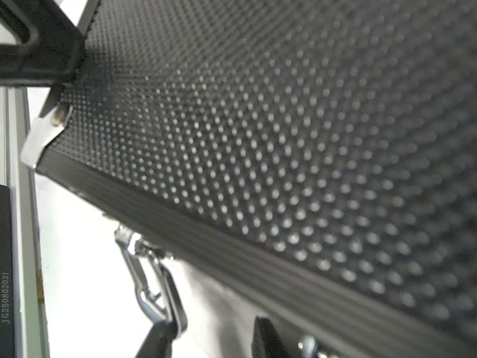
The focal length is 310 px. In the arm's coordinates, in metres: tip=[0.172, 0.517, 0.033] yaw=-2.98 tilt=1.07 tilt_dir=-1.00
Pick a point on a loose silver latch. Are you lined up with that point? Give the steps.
Loose silver latch: pixel (148, 290)
Going straight down, the gripper lands at: (242, 339)
Gap right in the image ≈ -0.024 m
Gap up in the image ≈ 0.014 m
Image right, in the arm's axes = (cos(yaw), sin(yaw)) = (cos(-2.98), sin(-2.98)) = (-0.987, -0.161)
Image up, in the arm's axes = (-sin(yaw), cos(yaw)) = (0.161, -0.987)
Move = gap right × image right + gap up × image up = -0.024 × (-0.987, -0.161) + 0.014 × (0.161, -0.987) = (0.026, -0.010) m
Target = tip + move = (0.172, 0.517) + (0.026, -0.010) = (0.198, 0.507) m
Length of the move = √(0.026² + (-0.010)²) = 0.028 m
Lined up (within 0.02 m)? 0.028 ≥ 0.02, so no
